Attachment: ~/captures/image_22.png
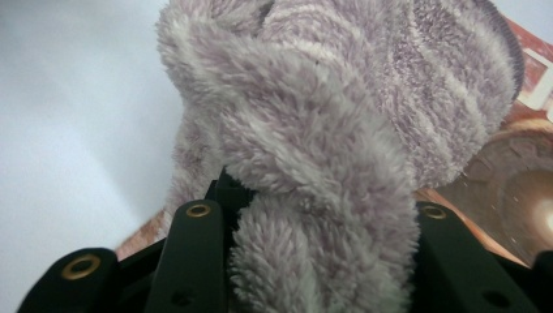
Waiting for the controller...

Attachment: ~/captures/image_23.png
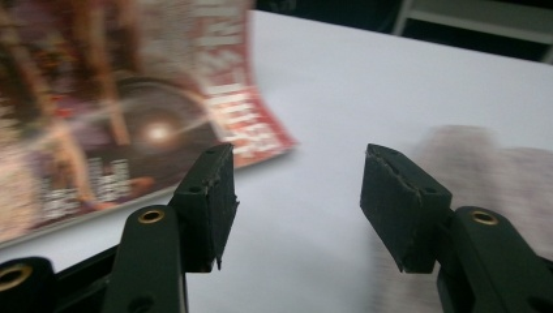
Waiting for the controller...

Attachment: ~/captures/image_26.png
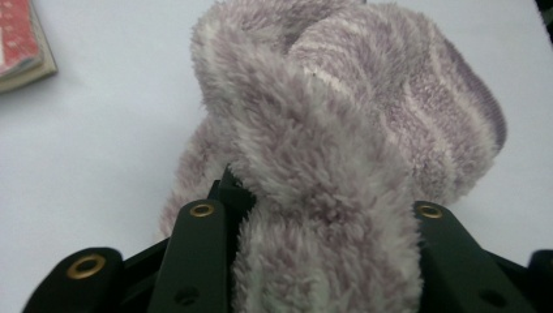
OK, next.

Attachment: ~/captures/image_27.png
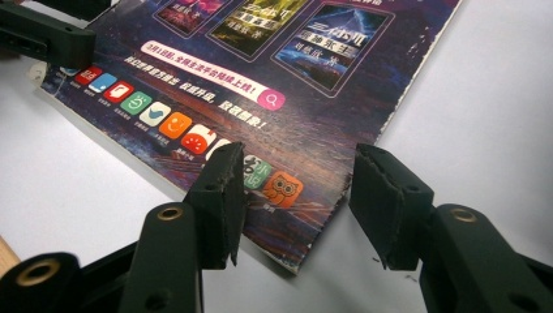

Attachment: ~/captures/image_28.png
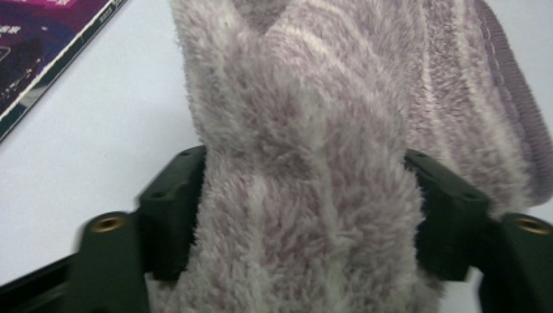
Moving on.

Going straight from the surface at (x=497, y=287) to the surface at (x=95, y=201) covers 134 millimeters.
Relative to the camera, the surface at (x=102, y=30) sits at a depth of 165 millimeters.
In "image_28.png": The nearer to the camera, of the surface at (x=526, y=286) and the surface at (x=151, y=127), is the surface at (x=526, y=286).
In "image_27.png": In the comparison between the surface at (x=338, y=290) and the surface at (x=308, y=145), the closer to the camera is the surface at (x=338, y=290).
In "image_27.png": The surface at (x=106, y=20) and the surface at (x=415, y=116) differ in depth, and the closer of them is the surface at (x=415, y=116).
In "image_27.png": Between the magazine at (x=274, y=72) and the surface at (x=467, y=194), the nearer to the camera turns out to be the surface at (x=467, y=194).
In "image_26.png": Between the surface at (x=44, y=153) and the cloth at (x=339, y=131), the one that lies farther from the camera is the surface at (x=44, y=153).
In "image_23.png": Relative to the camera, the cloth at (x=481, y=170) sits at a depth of 235 millimeters.
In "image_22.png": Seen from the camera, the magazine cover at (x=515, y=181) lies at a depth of 124 millimeters.
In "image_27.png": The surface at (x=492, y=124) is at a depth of 122 millimeters.
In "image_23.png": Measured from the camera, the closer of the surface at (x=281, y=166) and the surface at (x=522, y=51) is the surface at (x=281, y=166).
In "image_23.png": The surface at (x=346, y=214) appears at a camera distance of 203 millimeters.
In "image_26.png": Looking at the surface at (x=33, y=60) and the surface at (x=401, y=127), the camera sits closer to the surface at (x=401, y=127).
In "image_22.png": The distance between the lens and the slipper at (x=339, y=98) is 63 millimeters.
